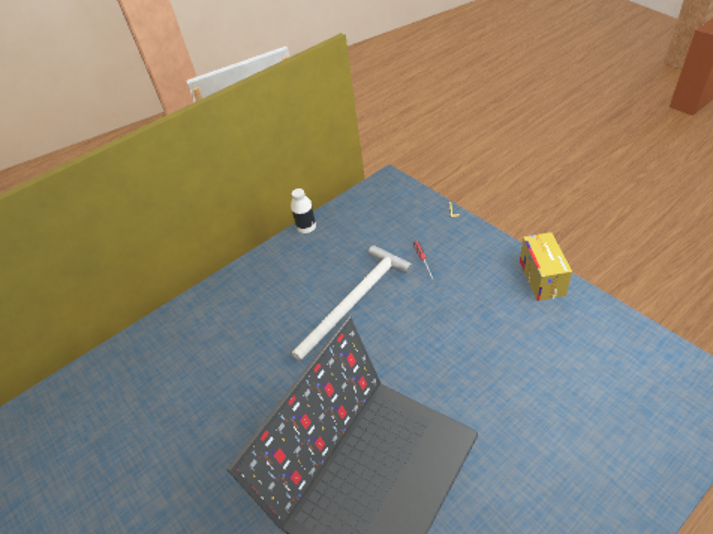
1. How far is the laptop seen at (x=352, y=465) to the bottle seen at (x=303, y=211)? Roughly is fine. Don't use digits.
twenty-five inches
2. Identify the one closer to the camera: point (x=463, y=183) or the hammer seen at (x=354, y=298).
the hammer seen at (x=354, y=298)
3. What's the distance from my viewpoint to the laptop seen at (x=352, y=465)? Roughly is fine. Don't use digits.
thirty-seven inches
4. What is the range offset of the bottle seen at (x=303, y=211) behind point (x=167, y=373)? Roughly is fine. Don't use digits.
eight inches
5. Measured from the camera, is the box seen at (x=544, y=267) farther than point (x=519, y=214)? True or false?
false
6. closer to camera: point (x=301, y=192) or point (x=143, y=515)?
point (x=143, y=515)
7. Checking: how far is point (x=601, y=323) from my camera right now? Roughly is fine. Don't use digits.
forty-three inches
